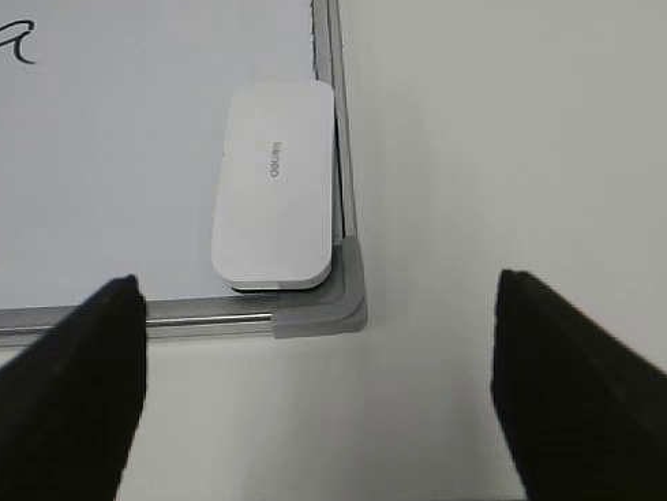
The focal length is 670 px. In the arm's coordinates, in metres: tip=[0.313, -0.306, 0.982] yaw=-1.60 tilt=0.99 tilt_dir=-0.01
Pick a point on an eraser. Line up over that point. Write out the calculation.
Eraser: pixel (277, 183)
Going straight down, the gripper lands at: (325, 491)
Error right in the picture ~ -0.021 m
Error up in the picture ~ 0.144 m
Picture right, in the arm's axes = (cos(yaw), sin(yaw)) = (cos(-1.60), sin(-1.60)) = (-0.029, -1.000)
Picture up, in the arm's axes = (-sin(yaw), cos(yaw)) = (1.000, -0.029)
Move = error right * picture right + error up * picture up = -0.021 * (-0.029, -1.000) + 0.144 * (1.000, -0.029) = (0.145, 0.017) m
Target = tip + move = (0.313, -0.306) + (0.145, 0.017) = (0.458, -0.289) m
Length of the move = sqrt(0.145**2 + 0.017**2) = 0.146 m
Lined up before the move (within 0.02 m)? 0.146 >= 0.02, so no
